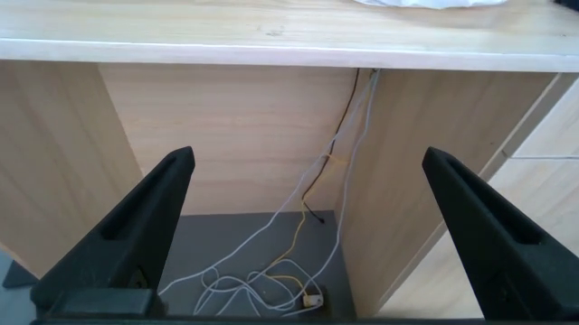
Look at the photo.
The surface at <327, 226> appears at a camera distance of 48 in.
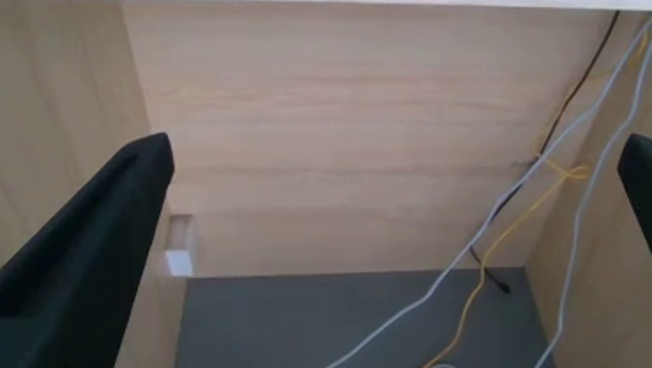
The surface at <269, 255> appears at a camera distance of 47 in.
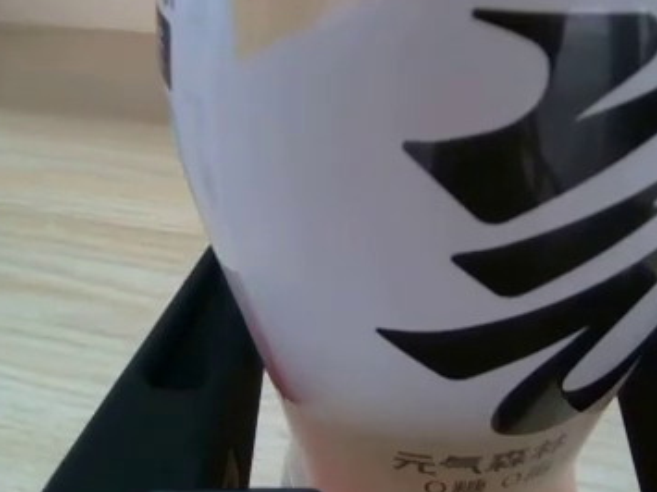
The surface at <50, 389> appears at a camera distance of 9 in.
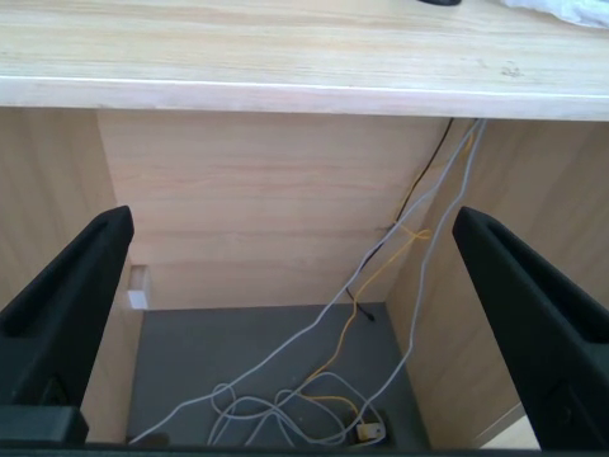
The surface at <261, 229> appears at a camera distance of 40 in.
